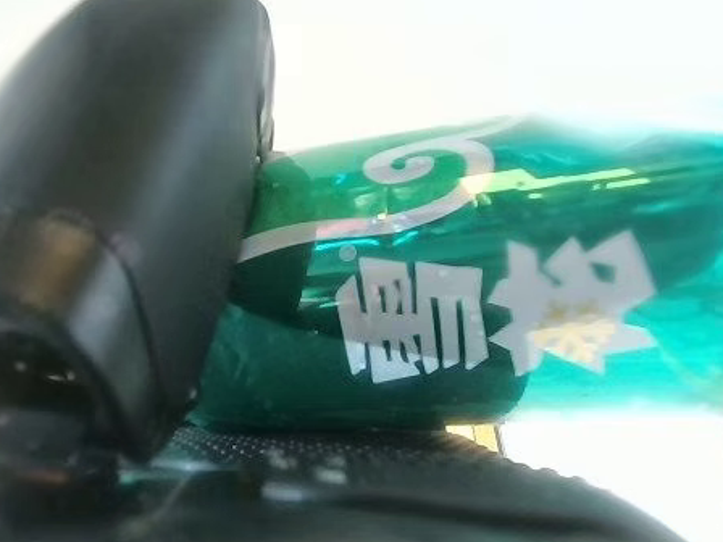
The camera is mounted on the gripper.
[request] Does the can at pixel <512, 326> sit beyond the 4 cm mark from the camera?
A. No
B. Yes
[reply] B. Yes
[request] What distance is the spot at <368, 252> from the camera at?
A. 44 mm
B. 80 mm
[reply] B. 80 mm
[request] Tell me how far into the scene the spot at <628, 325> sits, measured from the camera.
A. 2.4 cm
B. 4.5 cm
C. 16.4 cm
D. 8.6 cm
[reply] D. 8.6 cm
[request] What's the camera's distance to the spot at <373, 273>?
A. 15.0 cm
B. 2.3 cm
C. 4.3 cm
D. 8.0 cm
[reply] D. 8.0 cm
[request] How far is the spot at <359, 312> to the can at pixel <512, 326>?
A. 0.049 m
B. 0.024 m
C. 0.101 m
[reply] B. 0.024 m
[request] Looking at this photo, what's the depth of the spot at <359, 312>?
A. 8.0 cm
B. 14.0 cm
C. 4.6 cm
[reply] A. 8.0 cm
